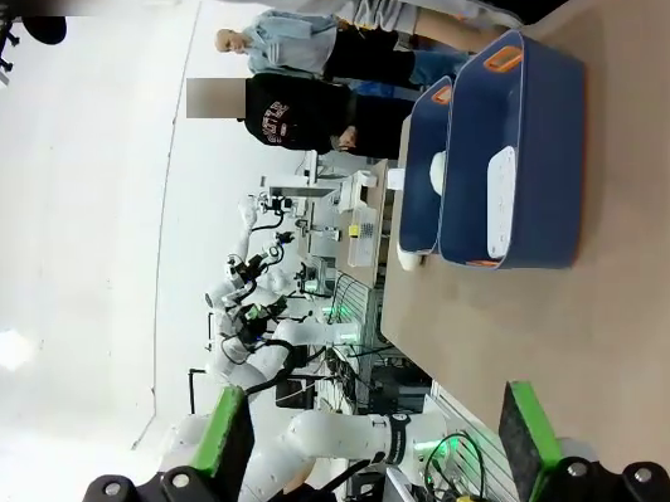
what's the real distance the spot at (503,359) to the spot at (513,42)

0.42 metres

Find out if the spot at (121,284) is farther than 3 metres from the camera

yes

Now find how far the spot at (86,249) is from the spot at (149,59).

2.35 metres

